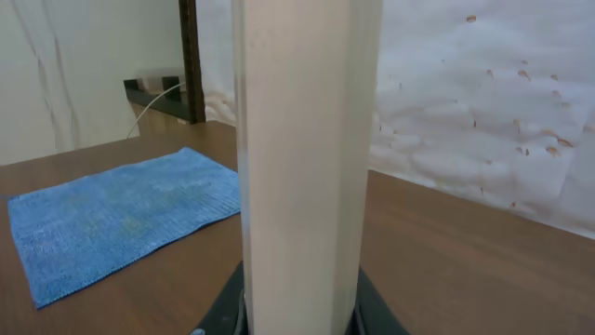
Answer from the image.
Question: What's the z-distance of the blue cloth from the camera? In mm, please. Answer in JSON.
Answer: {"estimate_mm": 378}

